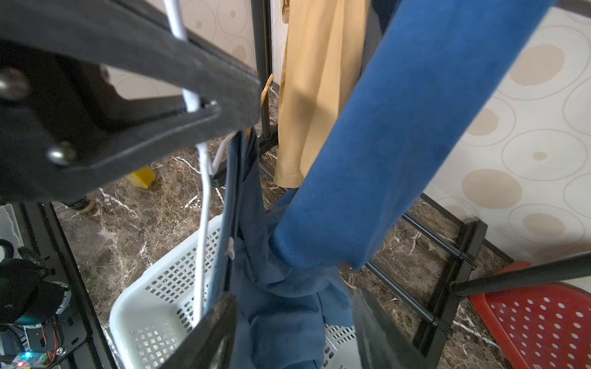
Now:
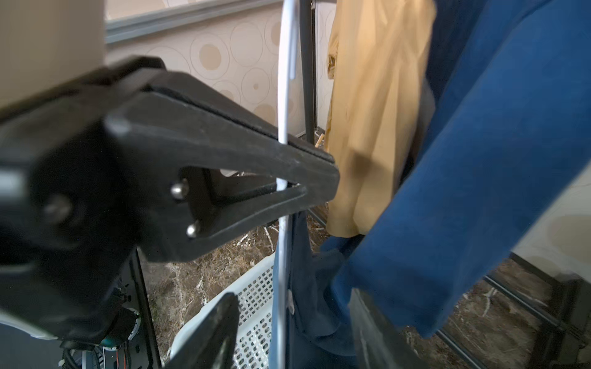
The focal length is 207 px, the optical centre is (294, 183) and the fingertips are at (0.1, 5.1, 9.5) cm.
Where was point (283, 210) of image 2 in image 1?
[194, 135]
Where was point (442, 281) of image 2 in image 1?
[370, 215]
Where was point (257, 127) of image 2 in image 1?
[139, 9]
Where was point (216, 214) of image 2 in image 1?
[104, 140]
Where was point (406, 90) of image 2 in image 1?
[352, 16]
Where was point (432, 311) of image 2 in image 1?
[361, 243]
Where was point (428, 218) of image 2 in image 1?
[360, 150]
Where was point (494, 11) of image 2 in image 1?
out of view
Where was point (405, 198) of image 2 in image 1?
[340, 129]
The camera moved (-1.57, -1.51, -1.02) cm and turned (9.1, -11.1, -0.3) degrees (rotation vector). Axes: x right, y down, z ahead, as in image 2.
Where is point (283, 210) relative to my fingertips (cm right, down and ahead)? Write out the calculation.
Match in image 1: (194, 135)
Lens distortion: small
Corrected for the turn = (194, 135) rotated by (-9.1, 11.1, 0.3) degrees = (242, 170)
Shift in x = 242 - 283 = -41 px
Pixels from centre = 242 - 294 = -52 px
Depth = (focal length * move right - pixels from centre * move ahead) / shift = (207 * (-1.57) - (-52) * (-1.02)) / (-41) = (-324.99 - 53.04) / (-41) = -378.03 / (-41) = 9.2 cm
Right of the camera = (x - centre x) * depth / focal length = (283 - 294) * 9.2 / 207 = -0.5 cm
Down from the camera = (y - centre y) * depth / focal length = (210 - 183) * 9.2 / 207 = 1.2 cm
Offset = (right, down, depth) - fingertips = (-0.5, 1.2, 9.2) - (0.1, 5.1, 9.5) = (-0.6, -3.9, -0.3) cm
Between the fingers? no
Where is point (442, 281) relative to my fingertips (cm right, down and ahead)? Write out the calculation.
Match in image 1: (370, 215)
Lens distortion: small, but non-square pixels can throw off triangulation
Estimated depth ≈ 12.3 cm
Right of the camera ≈ 8.8 cm
Down from the camera ≈ 5.5 cm
Offset = (right, down, depth) - fingertips = (8.8, 5.5, 12.3) - (0.1, 5.1, 9.5) = (8.7, 0.4, 2.8) cm
Between the fingers? no
